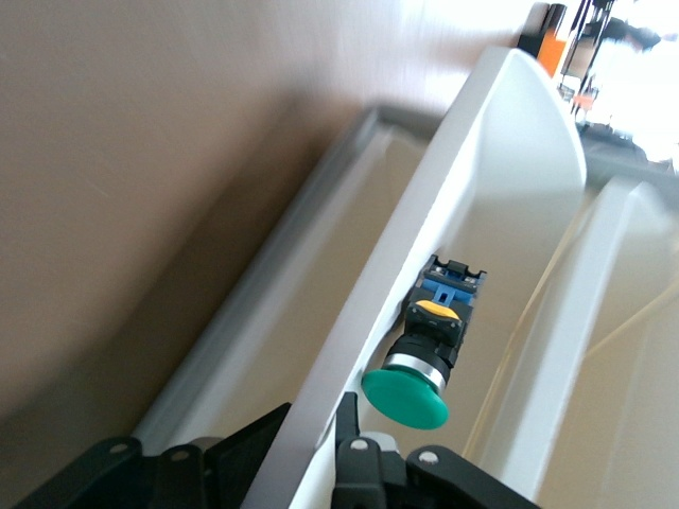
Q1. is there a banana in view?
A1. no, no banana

Q2. Which of the green-capped button @ (408, 396) and the point at (20, 244) is at the front, depth-wise?
A2. point at (20, 244)

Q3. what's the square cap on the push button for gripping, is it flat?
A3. the cap is round, not square

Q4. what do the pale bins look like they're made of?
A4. looks like plastic

Q5. How far is the point at (617, 190) from me, looking through this camera (m)?
A5. 0.209

Q6. I'm wondering how far the point at (620, 333) is from the green-capped button @ (408, 396). Measure in m.
A6. 0.176

